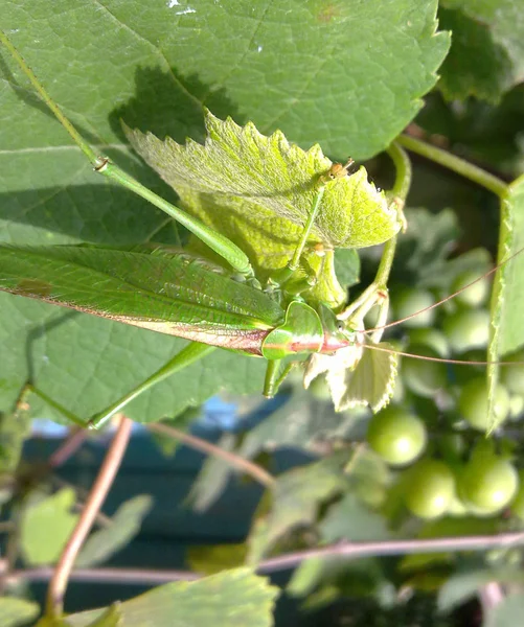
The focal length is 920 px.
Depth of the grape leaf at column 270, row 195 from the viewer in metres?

0.152 m

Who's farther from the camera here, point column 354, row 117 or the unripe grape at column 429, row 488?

the unripe grape at column 429, row 488

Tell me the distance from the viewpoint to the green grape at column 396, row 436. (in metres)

0.191 m

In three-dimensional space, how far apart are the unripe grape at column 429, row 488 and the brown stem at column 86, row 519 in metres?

0.074 m

